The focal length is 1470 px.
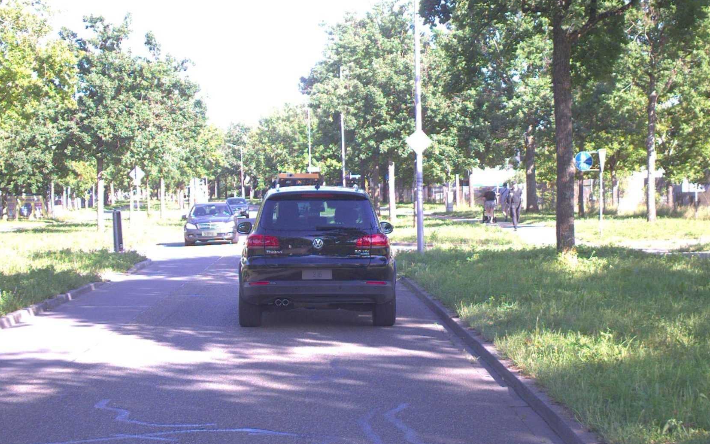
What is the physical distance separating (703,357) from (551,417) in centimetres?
163

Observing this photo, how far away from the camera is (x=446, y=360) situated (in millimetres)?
13898

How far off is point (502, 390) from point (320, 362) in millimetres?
2536

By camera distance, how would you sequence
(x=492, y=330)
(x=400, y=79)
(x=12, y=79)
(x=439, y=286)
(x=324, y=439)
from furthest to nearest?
(x=400, y=79)
(x=12, y=79)
(x=439, y=286)
(x=492, y=330)
(x=324, y=439)

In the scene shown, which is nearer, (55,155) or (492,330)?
(492,330)

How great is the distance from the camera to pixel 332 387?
11.8 m

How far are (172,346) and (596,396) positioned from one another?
253 inches

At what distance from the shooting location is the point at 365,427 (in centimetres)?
980

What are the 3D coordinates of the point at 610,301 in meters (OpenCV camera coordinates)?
(2.93, 0.91, 16.89)

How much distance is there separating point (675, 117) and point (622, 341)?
46.1m

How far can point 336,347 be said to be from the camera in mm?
15136

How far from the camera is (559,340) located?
512 inches

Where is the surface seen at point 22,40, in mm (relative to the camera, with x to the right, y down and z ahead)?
(-7768, -4212, 34293)

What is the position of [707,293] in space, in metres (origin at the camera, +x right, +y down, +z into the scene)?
(4.26, 0.86, 17.79)

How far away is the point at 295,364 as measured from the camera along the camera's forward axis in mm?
13496

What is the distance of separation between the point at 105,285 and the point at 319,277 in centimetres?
1022

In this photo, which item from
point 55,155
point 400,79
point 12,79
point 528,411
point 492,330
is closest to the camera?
point 528,411

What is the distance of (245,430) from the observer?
9.72 m

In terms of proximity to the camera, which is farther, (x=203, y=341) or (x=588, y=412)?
(x=203, y=341)

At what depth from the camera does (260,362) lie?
13.8 m

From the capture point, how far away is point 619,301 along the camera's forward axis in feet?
53.8

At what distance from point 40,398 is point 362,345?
4.58 m

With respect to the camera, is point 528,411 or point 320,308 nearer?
point 528,411
